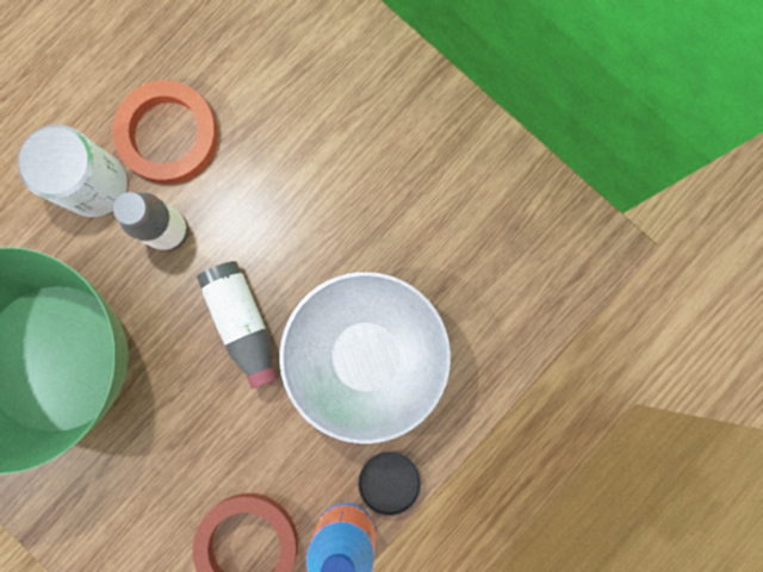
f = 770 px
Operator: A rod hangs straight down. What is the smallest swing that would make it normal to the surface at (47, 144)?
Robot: 0°.
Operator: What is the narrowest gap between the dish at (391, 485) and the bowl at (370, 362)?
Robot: 33 millimeters.
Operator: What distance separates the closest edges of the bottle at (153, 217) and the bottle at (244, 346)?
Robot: 44 millimeters.
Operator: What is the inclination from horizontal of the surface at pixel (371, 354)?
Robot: 0°.
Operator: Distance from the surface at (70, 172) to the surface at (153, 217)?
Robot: 92 millimeters.
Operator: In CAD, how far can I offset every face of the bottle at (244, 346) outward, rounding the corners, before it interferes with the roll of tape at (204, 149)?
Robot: 110 millimeters.
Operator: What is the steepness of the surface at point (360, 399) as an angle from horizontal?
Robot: 32°.
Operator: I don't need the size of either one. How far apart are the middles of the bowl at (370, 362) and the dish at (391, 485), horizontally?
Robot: 137 millimeters.
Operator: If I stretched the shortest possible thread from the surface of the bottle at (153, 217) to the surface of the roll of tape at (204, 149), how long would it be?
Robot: 28 millimeters.
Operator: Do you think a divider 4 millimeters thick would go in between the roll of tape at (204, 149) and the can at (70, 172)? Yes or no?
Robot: Yes.
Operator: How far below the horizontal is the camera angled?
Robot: 85°.
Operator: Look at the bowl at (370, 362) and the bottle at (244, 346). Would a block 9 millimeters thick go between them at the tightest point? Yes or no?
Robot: Yes.
